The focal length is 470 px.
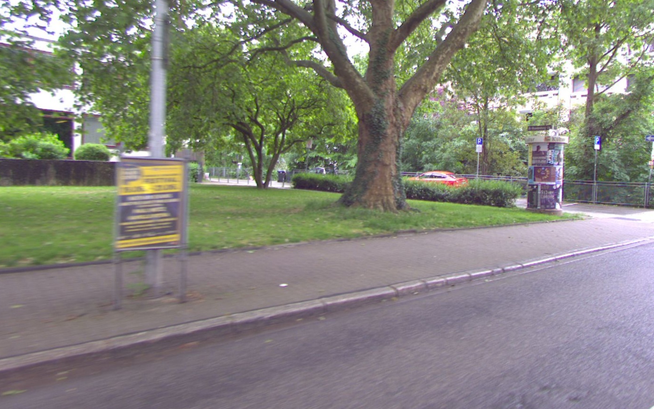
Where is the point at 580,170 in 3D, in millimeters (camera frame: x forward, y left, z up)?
(25688, -14252, 1853)

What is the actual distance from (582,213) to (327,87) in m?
12.5

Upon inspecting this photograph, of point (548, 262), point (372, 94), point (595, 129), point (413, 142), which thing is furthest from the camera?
point (413, 142)

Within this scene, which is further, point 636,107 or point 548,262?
point 636,107

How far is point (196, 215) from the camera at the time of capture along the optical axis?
37.6 ft

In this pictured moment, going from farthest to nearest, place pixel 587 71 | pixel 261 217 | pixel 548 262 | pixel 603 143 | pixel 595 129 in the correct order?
pixel 587 71 → pixel 595 129 → pixel 603 143 → pixel 261 217 → pixel 548 262

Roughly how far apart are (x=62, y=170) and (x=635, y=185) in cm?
3093

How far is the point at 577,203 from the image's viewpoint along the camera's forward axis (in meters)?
23.1

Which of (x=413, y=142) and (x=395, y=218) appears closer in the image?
(x=395, y=218)

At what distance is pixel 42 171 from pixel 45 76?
12367 millimetres

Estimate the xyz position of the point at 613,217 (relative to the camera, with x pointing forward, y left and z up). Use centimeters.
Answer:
(1685, -1054, -47)

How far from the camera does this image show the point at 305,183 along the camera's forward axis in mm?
30455

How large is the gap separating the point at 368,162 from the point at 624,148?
68.3ft

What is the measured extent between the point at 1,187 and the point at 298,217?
13524 millimetres

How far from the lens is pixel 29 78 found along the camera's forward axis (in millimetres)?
13719

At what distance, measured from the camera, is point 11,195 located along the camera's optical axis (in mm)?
15155

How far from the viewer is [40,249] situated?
22.5 feet

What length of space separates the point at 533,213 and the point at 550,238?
4839mm

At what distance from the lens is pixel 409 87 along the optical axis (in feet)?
43.8

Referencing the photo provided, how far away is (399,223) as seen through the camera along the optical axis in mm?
11035

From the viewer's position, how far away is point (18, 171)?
2243 cm

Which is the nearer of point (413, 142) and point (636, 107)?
point (636, 107)

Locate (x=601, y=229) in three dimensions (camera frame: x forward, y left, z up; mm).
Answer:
(13047, -7797, -683)
